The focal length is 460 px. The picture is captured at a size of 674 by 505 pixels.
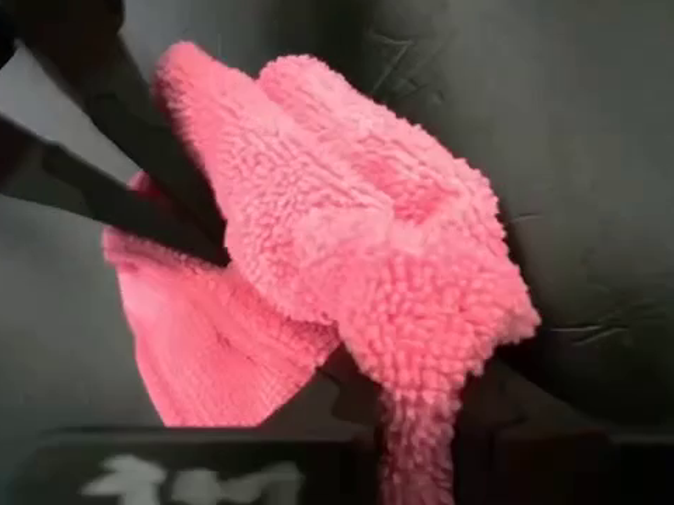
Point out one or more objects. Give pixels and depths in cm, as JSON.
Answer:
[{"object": "pink towel", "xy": [428, 344], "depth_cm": 7.8}]

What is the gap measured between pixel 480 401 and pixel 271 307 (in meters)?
0.064

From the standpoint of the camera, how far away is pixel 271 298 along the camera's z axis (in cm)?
10.8

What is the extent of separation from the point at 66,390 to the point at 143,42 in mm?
129

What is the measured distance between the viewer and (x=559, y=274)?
9.2 centimetres

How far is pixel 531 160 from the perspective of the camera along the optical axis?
97mm

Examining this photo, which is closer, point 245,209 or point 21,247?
point 245,209

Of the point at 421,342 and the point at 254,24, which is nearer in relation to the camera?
the point at 421,342

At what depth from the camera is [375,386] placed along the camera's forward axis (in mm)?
73

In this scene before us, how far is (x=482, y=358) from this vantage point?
0.252ft

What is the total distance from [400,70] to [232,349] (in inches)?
3.34

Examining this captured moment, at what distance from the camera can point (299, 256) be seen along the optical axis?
101 mm

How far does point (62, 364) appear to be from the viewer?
170 millimetres

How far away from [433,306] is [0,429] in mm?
196

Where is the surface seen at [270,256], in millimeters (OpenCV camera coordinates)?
(-15, 1, 106)

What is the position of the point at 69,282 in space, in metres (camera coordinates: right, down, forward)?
(-0.100, 0.011, 0.174)

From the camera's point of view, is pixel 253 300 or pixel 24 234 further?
pixel 24 234

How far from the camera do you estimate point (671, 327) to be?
0.267 ft
